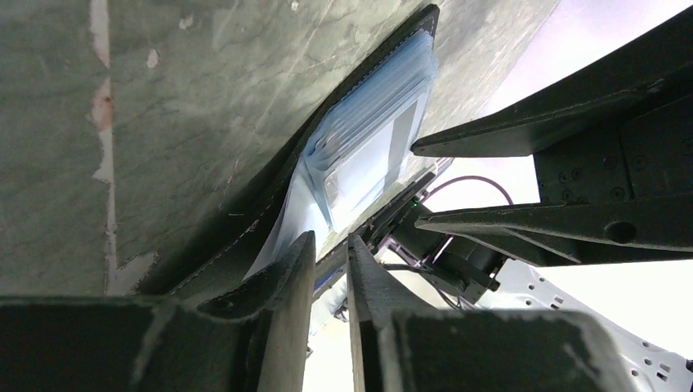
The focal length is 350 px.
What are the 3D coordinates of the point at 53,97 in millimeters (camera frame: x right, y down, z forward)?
(-46, -16, 54)

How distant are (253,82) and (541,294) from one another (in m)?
0.412

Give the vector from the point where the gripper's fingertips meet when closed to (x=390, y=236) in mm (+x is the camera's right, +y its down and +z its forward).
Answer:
(65, 33, 320)

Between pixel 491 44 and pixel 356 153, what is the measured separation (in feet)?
0.752

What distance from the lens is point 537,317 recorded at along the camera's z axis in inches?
1.32

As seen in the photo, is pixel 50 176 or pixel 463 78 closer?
pixel 50 176

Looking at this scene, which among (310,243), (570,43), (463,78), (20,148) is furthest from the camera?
(570,43)

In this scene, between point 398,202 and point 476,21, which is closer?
point 476,21

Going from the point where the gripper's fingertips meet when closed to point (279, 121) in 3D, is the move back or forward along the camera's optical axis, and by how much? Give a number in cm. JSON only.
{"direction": "back", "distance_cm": 3.9}

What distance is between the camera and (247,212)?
13.3 cm

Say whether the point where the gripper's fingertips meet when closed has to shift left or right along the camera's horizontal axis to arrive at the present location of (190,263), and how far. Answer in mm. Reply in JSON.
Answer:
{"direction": "left", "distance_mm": 49}

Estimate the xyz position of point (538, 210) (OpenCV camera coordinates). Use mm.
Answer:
(81, 5, 148)

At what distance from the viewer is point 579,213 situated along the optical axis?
14.0cm

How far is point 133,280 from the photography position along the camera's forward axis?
4.06 inches

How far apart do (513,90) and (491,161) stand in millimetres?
137

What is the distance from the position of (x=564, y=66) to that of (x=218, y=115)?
0.630m

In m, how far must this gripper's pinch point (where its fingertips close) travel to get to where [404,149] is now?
0.059

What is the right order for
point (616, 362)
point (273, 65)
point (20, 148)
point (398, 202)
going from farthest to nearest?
point (398, 202)
point (273, 65)
point (20, 148)
point (616, 362)

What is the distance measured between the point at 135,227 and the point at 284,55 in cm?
5.8

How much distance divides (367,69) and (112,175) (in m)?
0.091

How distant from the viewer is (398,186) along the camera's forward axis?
388 millimetres

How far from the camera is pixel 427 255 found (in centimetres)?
44.9

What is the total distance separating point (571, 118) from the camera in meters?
0.150

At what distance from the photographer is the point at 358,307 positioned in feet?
0.244

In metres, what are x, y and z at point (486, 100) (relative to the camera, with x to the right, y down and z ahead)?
(0.219, -0.153, 0.546)

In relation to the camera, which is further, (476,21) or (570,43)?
(570,43)

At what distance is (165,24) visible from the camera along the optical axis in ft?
0.200
